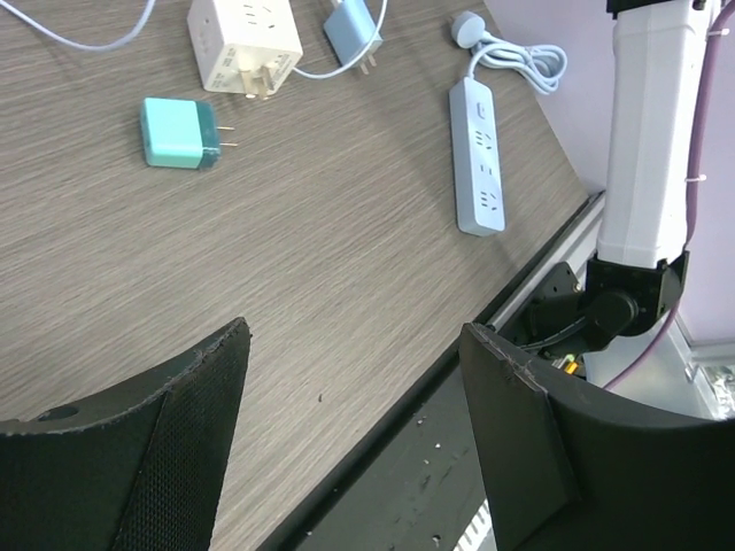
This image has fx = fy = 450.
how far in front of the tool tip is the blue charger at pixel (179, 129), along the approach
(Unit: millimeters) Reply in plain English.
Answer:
Along the tool axis, the blue charger at pixel (179, 129) sits beyond the tool tip by 182 millimeters.
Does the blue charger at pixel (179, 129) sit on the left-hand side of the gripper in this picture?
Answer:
yes
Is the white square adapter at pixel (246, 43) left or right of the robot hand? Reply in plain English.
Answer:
Aligning the TCP with the white square adapter at pixel (246, 43) requires a shift to the left.
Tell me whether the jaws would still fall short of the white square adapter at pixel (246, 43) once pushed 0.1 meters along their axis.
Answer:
yes
